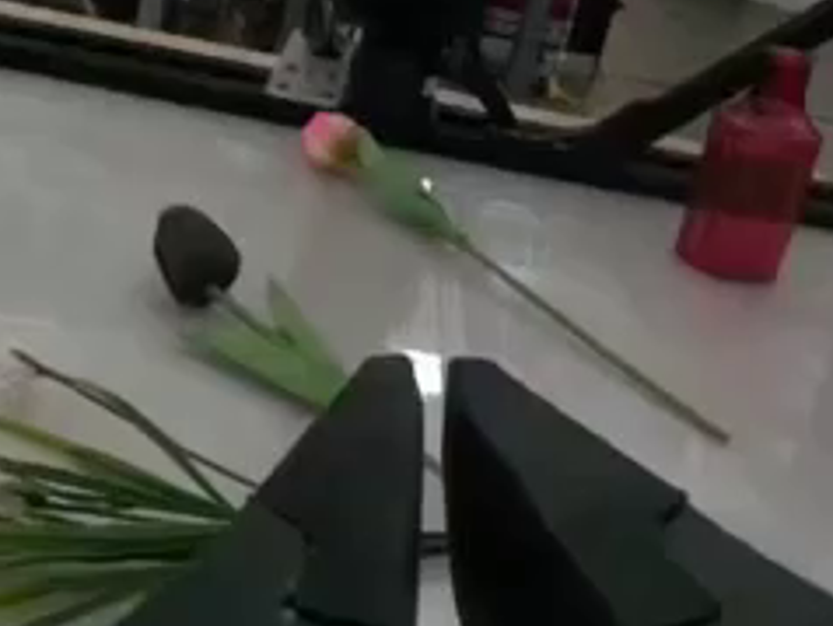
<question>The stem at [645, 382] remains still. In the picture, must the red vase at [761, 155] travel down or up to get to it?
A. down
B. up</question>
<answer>A. down</answer>
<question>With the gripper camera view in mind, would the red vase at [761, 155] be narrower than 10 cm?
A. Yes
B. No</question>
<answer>A. Yes</answer>
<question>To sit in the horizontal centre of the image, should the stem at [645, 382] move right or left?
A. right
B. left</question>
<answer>B. left</answer>
